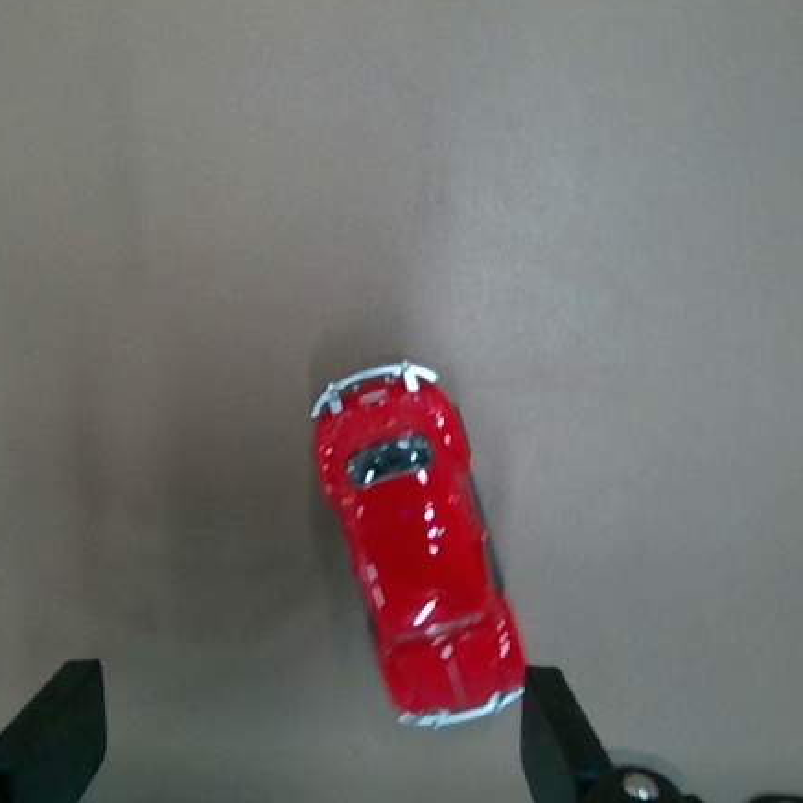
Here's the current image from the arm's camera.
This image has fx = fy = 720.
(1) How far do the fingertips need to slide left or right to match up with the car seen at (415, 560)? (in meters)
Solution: Looks like 0.025 meters to the right.
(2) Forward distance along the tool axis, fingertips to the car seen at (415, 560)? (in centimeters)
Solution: Approx. 4.2 centimeters.
